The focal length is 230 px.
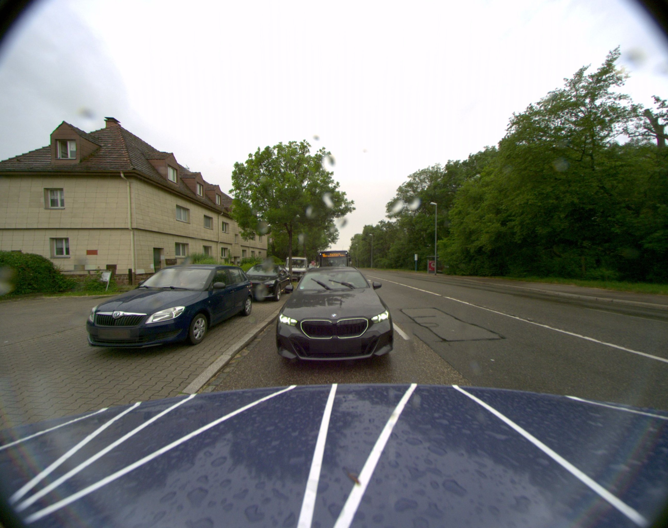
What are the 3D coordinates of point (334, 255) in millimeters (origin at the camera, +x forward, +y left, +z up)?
(20198, 93, 968)

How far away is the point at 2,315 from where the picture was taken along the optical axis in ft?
24.3

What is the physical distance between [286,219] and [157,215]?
8.51 meters

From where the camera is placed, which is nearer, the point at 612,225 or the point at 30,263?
the point at 30,263

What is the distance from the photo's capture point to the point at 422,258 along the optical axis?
175 ft

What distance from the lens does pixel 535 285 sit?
1718 centimetres

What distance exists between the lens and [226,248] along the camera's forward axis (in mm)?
25216

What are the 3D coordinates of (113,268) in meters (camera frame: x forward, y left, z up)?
(12.95, 12.24, -0.11)

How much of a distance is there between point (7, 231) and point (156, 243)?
6.86 m

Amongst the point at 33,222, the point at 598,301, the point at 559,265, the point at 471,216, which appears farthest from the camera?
the point at 471,216

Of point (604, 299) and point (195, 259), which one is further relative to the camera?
point (195, 259)

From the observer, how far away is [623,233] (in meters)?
14.1

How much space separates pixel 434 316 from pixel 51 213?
1950cm

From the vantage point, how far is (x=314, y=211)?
13.1 metres

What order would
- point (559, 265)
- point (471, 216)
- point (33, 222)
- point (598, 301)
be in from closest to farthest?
point (598, 301), point (33, 222), point (559, 265), point (471, 216)

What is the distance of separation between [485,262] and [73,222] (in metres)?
33.6

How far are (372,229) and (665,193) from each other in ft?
203

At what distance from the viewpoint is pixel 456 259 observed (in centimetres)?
3094

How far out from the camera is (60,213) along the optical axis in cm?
1255

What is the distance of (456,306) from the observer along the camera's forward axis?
8.60m

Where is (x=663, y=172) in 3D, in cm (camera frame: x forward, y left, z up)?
(1116, -1560, 447)

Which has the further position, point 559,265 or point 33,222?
point 559,265

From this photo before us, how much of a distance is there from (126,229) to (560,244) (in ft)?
91.8
